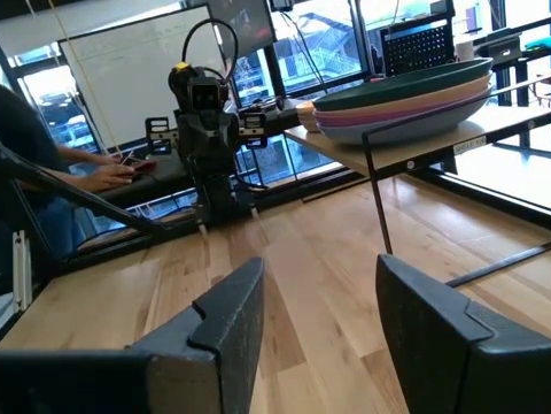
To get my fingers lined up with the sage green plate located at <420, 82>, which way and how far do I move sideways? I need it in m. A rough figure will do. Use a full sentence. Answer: Measured sideways from the fingers, the position of the sage green plate located at <420, 82> is 0.11 m to the right.
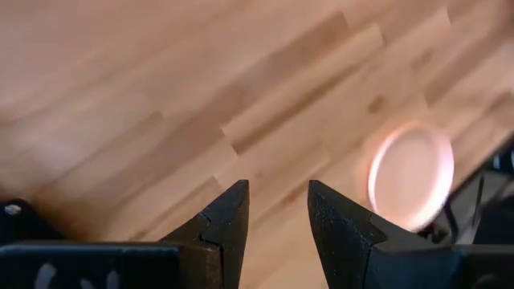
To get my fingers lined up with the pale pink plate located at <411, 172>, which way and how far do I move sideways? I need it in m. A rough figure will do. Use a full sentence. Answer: Measured sideways from the fingers, the position of the pale pink plate located at <411, 172> is 0.26 m to the right.
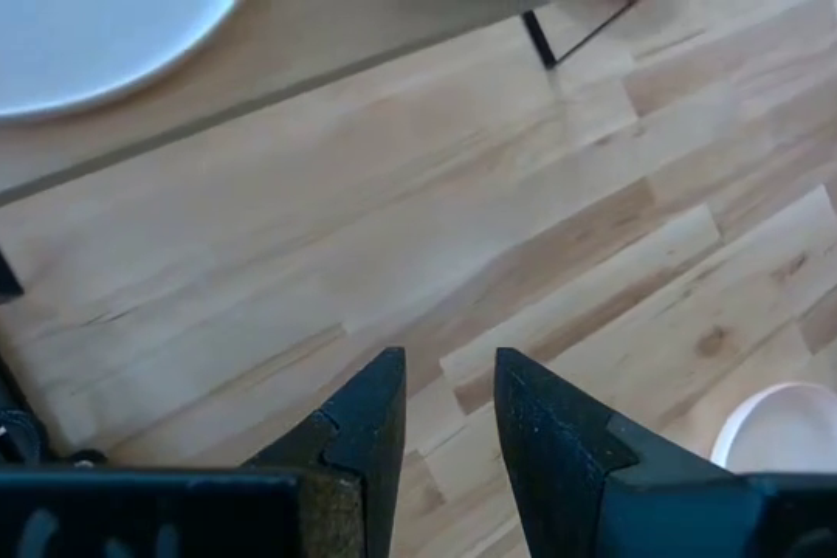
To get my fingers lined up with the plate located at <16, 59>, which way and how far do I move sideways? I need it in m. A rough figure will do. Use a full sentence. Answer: Measured sideways from the fingers, the position of the plate located at <16, 59> is 0.13 m to the left.
